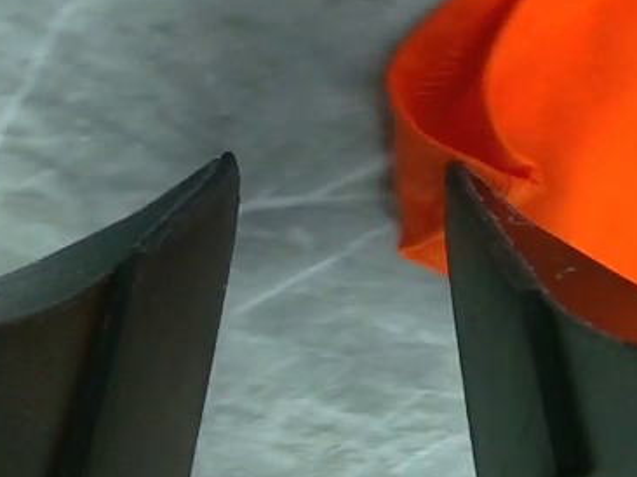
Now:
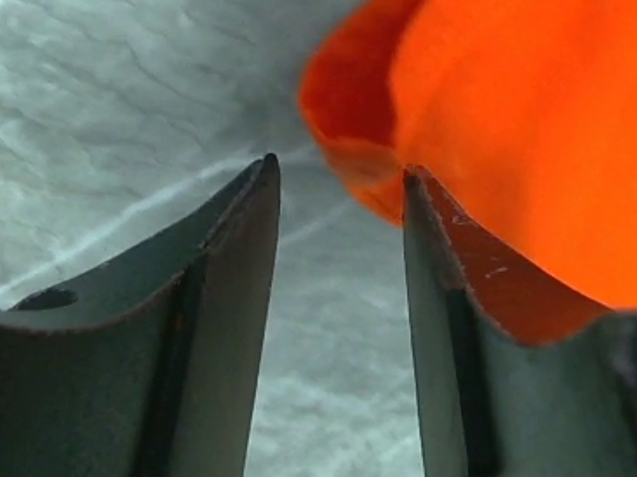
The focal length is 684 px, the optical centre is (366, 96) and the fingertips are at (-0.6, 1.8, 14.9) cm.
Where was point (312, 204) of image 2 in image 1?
[330, 240]
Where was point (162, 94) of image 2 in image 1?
[189, 144]
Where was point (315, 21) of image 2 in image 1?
[332, 73]
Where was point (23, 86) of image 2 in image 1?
[58, 139]
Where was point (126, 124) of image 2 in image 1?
[154, 171]
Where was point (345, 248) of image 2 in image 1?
[361, 279]
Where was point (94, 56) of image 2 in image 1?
[126, 111]
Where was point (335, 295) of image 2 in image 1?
[350, 322]
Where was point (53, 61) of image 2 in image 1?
[87, 116]
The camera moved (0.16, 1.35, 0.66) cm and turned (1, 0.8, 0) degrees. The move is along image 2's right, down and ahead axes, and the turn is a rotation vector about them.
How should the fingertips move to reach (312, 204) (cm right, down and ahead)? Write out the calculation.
Match in image 1: (330, 240)
Lens distortion: small
Without the rotation = (330, 240) rotated by (-1, -0.8, 0) degrees = (320, 253)
Shift in y = 253 - 204 = 49 px
Pixels from centre = 253 - 96 = 157 px
Depth = (focal length * move down - pixels from centre * move ahead) / shift = (684 * 1.35 - 157 * 0.66) / 49 = (923.4 - 103.62) / 49 = 819.78 / 49 = 16.7 cm
Right of the camera = (x - centre x) * depth / focal length = (312 - 366) * 16.7 / 684 = -1.3 cm
Down from the camera = (y - centre y) * depth / focal length = (204 - 96) * 16.7 / 684 = 2.6 cm
Offset = (right, down, depth) - fingertips = (-1.3, 2.6, 16.7) - (-0.6, 1.8, 14.9) = (-0.7, 0.8, 1.8) cm
If I closed now, would that point be between the fingertips? no
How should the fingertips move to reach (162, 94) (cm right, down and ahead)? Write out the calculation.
Match in image 1: (189, 144)
Lens distortion: small
Without the rotation = (189, 144) rotated by (-1, -0.8, 0) degrees = (179, 156)
Shift in y = 156 - 94 = 62 px
Pixels from centre = 156 - 96 = 60 px
Depth = (focal length * move down - pixels from centre * move ahead) / shift = (684 * 1.35 - 60 * 0.66) / 62 = (923.4 - 39.6) / 62 = 883.8 / 62 = 14.3 cm
Right of the camera = (x - centre x) * depth / focal length = (162 - 366) * 14.3 / 684 = -4.3 cm
Down from the camera = (y - centre y) * depth / focal length = (94 - 96) * 14.3 / 684 = 0.0 cm
Offset = (right, down, depth) - fingertips = (-4.3, 0.0, 14.3) - (-0.6, 1.8, 14.9) = (-3.7, -1.8, -0.6) cm
If I closed now, would that point be between the fingertips? maybe
